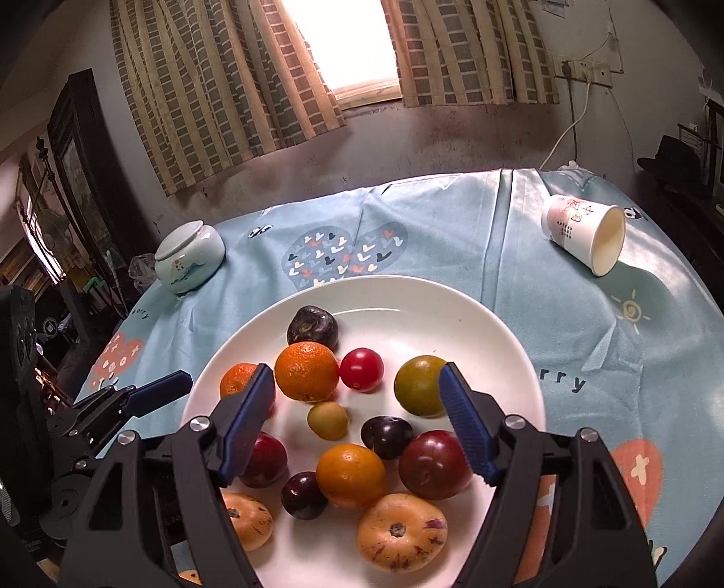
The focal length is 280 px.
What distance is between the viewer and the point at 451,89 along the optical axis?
0.569 metres

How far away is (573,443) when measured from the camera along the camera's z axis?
6.0 centimetres

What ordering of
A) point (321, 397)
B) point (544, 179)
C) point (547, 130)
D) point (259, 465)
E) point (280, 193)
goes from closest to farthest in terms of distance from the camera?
point (259, 465)
point (321, 397)
point (544, 179)
point (547, 130)
point (280, 193)

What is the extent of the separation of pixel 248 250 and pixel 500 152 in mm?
825

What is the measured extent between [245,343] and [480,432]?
0.714 feet

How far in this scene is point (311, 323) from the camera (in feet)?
0.753

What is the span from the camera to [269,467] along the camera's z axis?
0.140 m

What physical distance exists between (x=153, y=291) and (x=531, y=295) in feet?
2.033

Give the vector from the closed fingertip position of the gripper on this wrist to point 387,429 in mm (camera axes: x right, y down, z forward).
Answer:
(15, 39, 14)

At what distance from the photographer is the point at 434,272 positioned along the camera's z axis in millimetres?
268

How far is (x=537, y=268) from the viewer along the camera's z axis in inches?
9.23

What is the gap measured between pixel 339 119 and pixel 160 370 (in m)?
0.835

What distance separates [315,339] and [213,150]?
3.466ft

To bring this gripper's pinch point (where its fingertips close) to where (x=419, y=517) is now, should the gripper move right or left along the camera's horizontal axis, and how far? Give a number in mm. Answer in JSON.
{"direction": "right", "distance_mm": 27}

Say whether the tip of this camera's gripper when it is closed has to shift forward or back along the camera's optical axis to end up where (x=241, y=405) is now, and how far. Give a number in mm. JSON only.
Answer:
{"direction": "back", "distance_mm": 44}

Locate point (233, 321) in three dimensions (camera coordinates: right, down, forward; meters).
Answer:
(-0.148, 0.031, 0.306)

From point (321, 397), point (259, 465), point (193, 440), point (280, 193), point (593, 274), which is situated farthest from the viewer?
point (280, 193)

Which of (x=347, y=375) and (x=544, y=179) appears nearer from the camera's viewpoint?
(x=347, y=375)

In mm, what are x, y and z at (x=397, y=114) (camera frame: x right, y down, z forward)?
(125, -575, 744)

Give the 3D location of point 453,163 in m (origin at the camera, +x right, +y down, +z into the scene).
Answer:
(0.319, -0.442, 0.819)

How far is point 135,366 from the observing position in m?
0.303

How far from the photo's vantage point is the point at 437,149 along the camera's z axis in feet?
2.616

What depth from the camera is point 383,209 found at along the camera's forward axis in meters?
0.374

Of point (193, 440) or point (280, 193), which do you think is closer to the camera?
point (193, 440)

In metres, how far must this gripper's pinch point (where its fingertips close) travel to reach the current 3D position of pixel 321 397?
0.067

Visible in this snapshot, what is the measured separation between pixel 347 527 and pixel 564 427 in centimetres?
14.8

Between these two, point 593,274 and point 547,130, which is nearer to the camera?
point 593,274
